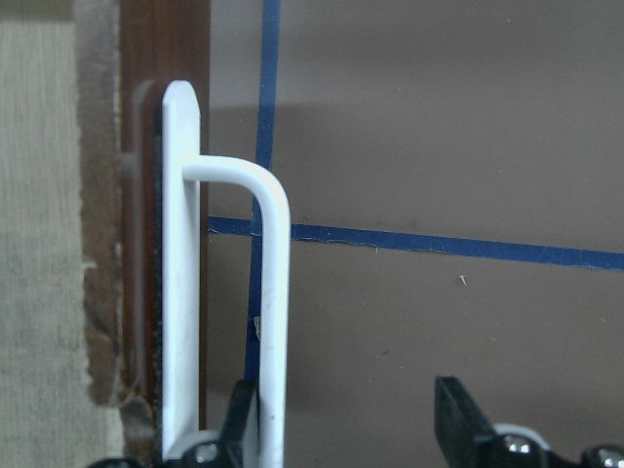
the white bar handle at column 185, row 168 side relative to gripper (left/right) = left
